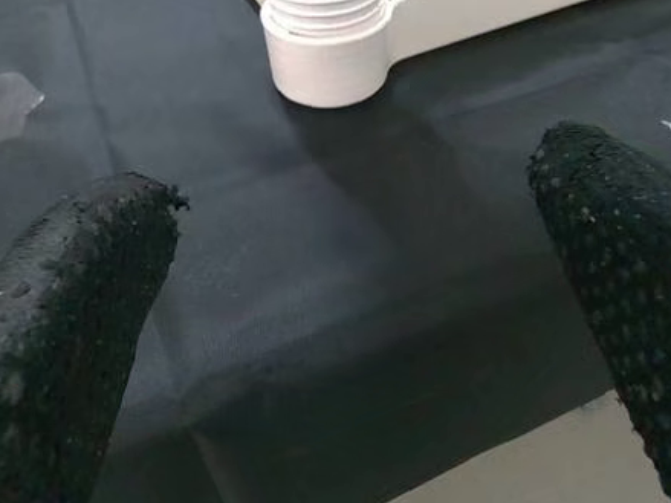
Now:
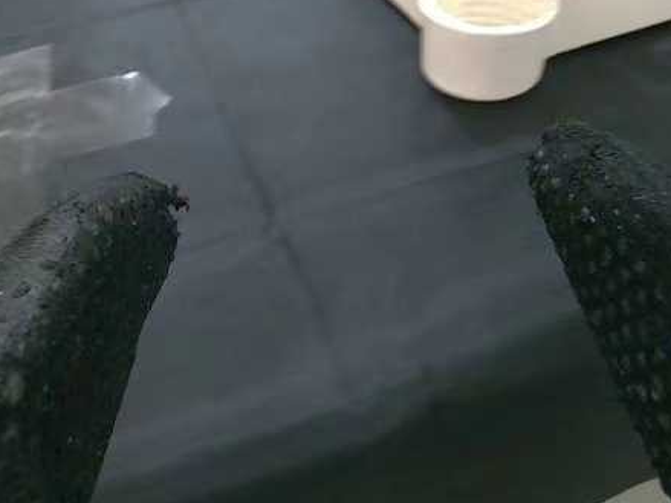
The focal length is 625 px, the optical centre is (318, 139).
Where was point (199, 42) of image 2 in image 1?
[82, 41]
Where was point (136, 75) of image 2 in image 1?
[15, 75]
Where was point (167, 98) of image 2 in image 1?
[40, 98]
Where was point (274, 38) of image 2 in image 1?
[155, 37]
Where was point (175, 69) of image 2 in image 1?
[54, 69]
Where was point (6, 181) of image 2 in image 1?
out of view
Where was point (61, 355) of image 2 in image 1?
on the gripper
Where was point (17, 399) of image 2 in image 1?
on the gripper
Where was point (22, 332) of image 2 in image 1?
on the gripper
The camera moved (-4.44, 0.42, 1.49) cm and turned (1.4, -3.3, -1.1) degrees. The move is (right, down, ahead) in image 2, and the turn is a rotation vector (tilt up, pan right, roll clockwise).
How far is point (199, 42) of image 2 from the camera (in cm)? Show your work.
Match in image 1: (82, 41)
Lens distortion: small
With the camera's turn undone = (82, 41) rotated by (-1.4, 3.3, 1.1) degrees = (125, 54)
Shift in x = 125 − 199 = -74 px
Pixels from centre = 125 − 318 = -193 px
Depth = (focal length × move right − pixels from centre × move ahead) / shift = (625 × (-4.44) − (-193) × 1.49) / (-74) = (-2775 − (-287.57)) / (-74) = -2487.43 / (-74) = 33.6 cm
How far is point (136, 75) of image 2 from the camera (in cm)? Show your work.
Match in image 1: (15, 75)
Lens distortion: small
With the camera's turn undone = (15, 75) rotated by (-1.4, 3.3, 1.1) degrees = (60, 87)
Shift in x = 60 − 136 = -76 px
Pixels from centre = 60 − 318 = -258 px
Depth = (focal length × move right − pixels from centre × move ahead) / shift = (625 × (-4.44) − (-258) × 1.49) / (-76) = (-2775 − (-384.42)) / (-76) = -2390.58 / (-76) = 31.5 cm
